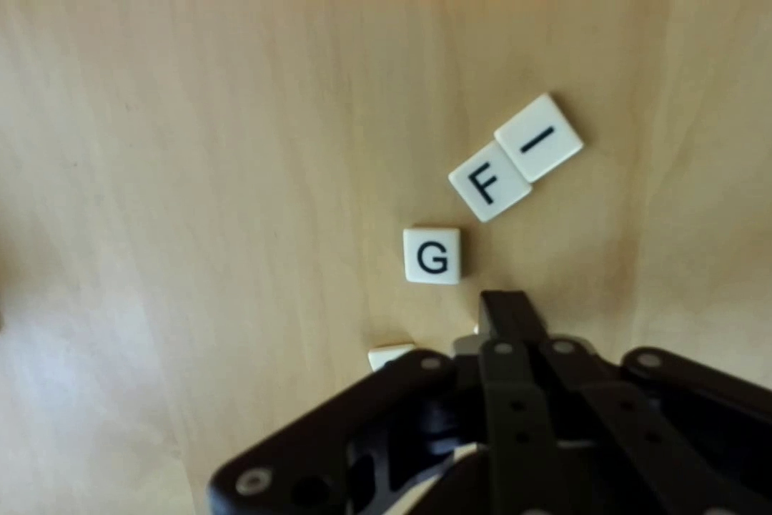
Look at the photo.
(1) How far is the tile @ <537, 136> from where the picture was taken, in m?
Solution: It's roughly 0.148 m from the lens.
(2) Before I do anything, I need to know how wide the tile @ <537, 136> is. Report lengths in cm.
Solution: 1.8 cm
